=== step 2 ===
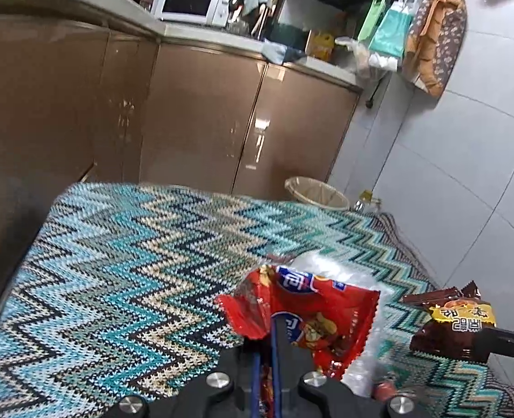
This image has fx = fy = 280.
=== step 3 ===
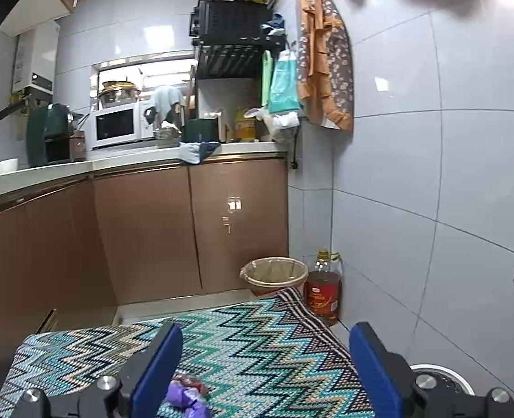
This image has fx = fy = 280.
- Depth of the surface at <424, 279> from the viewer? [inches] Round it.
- 27 in
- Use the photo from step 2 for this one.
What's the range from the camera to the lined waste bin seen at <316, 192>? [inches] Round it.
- 50 in
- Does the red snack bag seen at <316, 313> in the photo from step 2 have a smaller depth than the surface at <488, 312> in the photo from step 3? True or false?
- true
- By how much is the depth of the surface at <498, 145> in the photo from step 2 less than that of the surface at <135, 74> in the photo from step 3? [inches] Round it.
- 41 in
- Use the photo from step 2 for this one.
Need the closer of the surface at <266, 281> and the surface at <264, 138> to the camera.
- the surface at <266, 281>
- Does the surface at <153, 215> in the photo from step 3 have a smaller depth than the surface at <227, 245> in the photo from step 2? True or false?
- false
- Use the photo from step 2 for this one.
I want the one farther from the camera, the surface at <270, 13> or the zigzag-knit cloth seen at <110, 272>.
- the surface at <270, 13>
